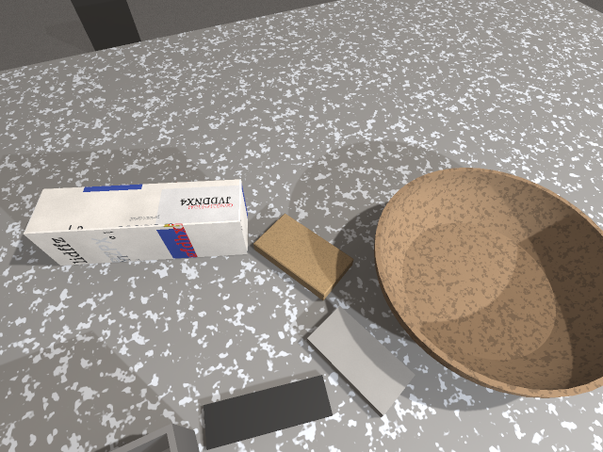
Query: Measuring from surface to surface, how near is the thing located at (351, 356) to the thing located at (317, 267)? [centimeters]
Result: 1.3 cm
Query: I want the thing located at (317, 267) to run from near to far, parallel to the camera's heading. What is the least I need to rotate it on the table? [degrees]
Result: 52 degrees
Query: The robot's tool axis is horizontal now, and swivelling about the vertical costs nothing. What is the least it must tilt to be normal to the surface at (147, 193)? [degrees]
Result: 90 degrees
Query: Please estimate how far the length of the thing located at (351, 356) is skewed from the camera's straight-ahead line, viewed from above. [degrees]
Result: 46 degrees
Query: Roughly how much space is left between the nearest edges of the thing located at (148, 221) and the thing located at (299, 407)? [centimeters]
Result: 10.4 cm
